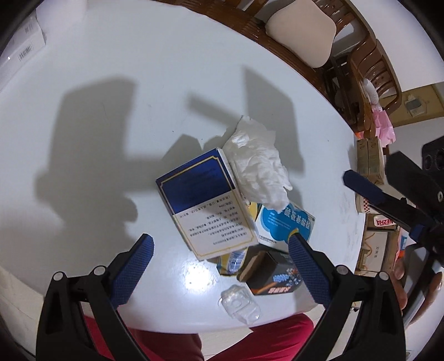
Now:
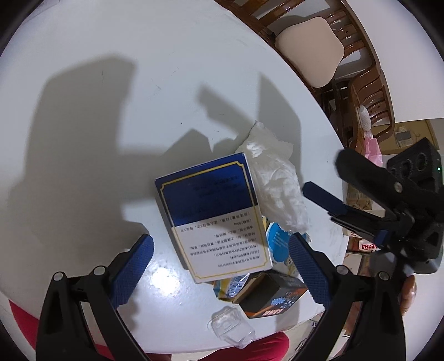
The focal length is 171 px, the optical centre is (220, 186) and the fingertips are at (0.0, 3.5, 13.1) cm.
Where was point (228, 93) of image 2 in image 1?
[213, 96]
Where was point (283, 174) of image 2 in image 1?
[258, 160]
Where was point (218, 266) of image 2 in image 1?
[214, 244]
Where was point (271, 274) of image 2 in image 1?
[271, 252]
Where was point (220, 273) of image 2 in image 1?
[216, 250]
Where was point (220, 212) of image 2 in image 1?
[206, 198]
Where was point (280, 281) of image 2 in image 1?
[280, 258]
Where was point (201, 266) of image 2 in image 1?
[200, 245]
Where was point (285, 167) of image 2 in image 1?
[261, 153]
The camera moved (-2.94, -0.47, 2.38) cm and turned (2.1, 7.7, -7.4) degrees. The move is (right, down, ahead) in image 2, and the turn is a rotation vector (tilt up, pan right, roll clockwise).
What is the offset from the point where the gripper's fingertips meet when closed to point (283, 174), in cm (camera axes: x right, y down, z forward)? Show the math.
In image 1: (258, 160)
Lens distortion: small
With the camera's turn undone = (258, 160) rotated by (-2.1, -7.7, 7.4) degrees = (237, 170)
Parallax in x = 237 - 283 = -46 px
Pixels from centre = 237 - 220 = 17 px
Depth = (focal length × move right - pixels from centre × move ahead) / parallax = (171 × (-2.94) - 17 × 2.38) / (-46) = (-502.74 - 40.46) / (-46) = -543.2 / (-46) = 11.8 cm
Right of the camera ≈ 4.6 cm
Down from the camera ≈ -0.9 cm
Offset = (right, down, depth) - fingertips = (4.6, -0.9, 11.8) - (0.0, 3.5, 13.1) = (4.6, -4.4, -1.3) cm
Between the fingers? no
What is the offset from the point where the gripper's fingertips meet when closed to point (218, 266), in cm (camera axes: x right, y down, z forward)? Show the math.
In image 1: (214, 244)
Lens distortion: small
With the camera's turn undone = (214, 244) rotated by (-2.1, -7.7, 7.4) degrees = (182, 249)
Parallax in x = 182 - 218 = -36 px
Pixels from centre = 182 - 220 = -38 px
Depth = (focal length × move right - pixels from centre × move ahead) / parallax = (171 × (-2.94) - (-38) × 2.38) / (-36) = (-502.74 - (-90.44)) / (-36) = -412.3 / (-36) = 11.5 cm
Right of the camera ≈ -0.1 cm
Down from the camera ≈ 5.8 cm
Offset = (right, down, depth) - fingertips = (-0.1, 5.8, 11.5) - (0.0, 3.5, 13.1) = (-0.1, 2.3, -1.6) cm
Between the fingers? no
